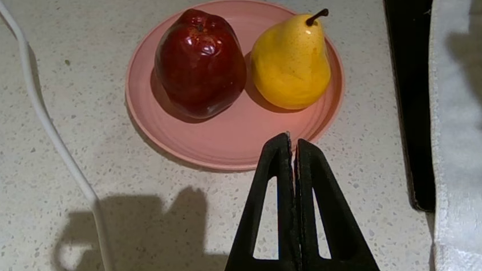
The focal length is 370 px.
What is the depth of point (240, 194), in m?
0.308
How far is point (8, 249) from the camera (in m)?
0.278
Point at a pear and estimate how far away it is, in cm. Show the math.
Location: (291, 61)
Endpoints: (282, 21), (297, 109)
Span in pixels = √((297 − 282)² + (109 − 21)²) = 89 px
Real span ≈ 7.4 cm
Distance = focal length × real span ÷ span in pixels = 370 × 7.4 ÷ 89 = 30.8 cm
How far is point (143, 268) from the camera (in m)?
0.276
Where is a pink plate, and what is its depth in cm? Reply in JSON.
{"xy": [229, 142], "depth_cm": 32.5}
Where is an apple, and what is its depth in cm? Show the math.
Location: (199, 63)
Endpoints: (175, 21), (226, 108)
Span in pixels = √((226 − 175)² + (108 − 21)²) = 101 px
Real span ≈ 7.8 cm
Distance = focal length × real span ÷ span in pixels = 370 × 7.8 ÷ 101 = 28.6 cm
